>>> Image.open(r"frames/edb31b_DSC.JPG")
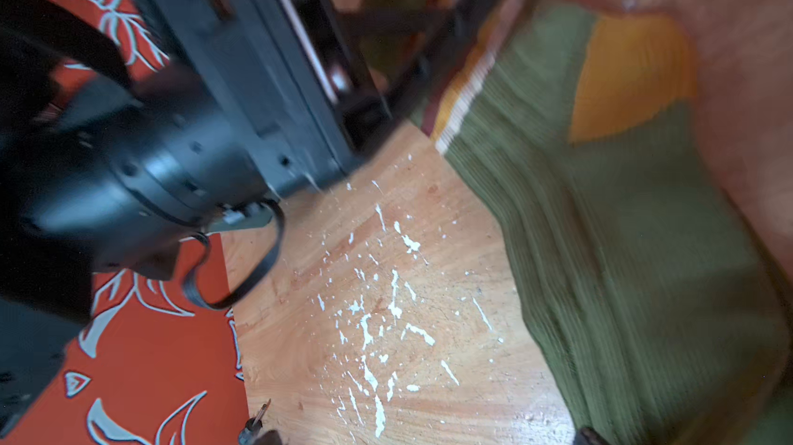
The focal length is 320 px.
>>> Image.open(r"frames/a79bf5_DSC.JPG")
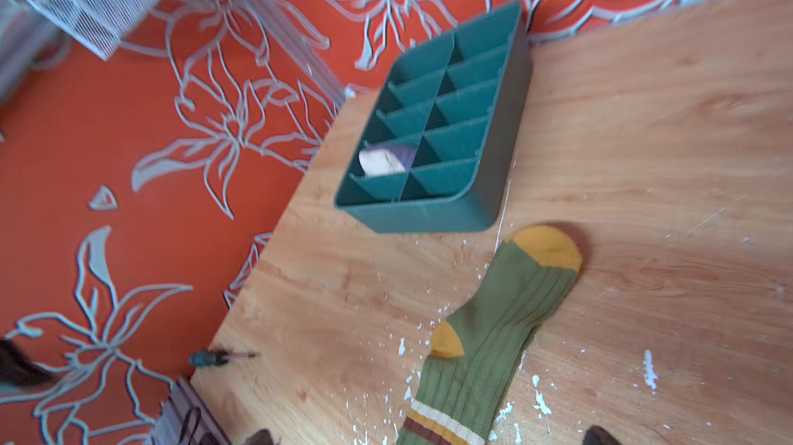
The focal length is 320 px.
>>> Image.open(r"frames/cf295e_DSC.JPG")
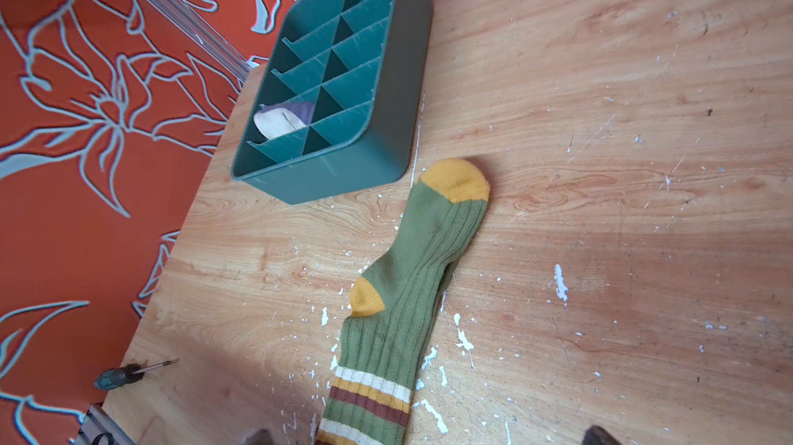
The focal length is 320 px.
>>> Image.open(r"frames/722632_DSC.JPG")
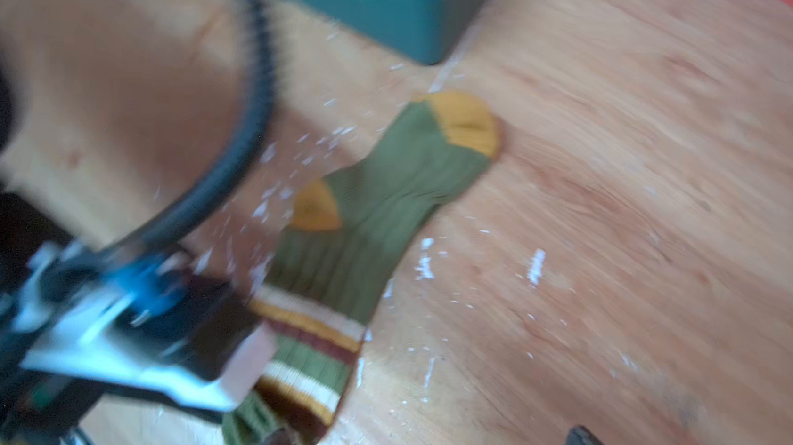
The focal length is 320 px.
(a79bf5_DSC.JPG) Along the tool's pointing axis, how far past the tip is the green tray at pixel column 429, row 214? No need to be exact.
311 millimetres
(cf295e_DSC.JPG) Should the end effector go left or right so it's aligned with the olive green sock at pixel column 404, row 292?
left
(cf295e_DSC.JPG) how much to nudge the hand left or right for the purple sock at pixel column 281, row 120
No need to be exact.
184 millimetres left
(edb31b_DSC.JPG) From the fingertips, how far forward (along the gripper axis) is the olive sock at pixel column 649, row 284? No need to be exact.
38 millimetres
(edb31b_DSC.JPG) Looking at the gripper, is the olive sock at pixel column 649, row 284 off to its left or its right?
right
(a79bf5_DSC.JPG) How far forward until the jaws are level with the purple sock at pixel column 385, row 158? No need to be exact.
404 millimetres
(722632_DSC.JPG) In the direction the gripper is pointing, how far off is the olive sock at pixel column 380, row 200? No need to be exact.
196 millimetres
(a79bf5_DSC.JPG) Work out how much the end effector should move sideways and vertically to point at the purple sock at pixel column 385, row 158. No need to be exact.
57 millimetres left, 9 millimetres up
